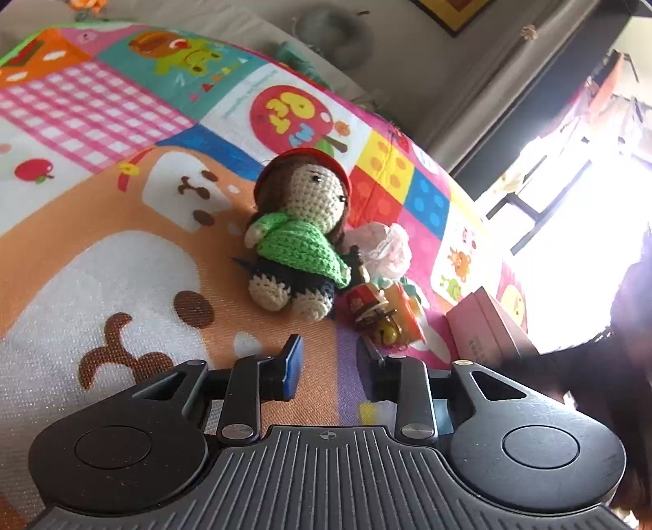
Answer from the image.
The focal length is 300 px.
Operator: At what distance from the camera does the red-and-yellow packet at (383,312) appear? Give it in metres. Leave out the unit.
Robot: 0.23
Operator: Could you figure out which of the patterned play mat at (122,253) and the spot at pixel (531,86) is farther away?
Robot: spot at pixel (531,86)
Operator: Depth to the spot at pixel (532,210), please. Give it in metres. Leave out the unit.
Robot: 2.49
Operator: From this vantage point, how far off is the spot at pixel (138,52)? Give it in metres. Leave out the unit.
Robot: 0.27
Operator: How far is the spot at pixel (67,235) from where the picture was taken? Give it in metres. Leave out the unit.
Robot: 0.11
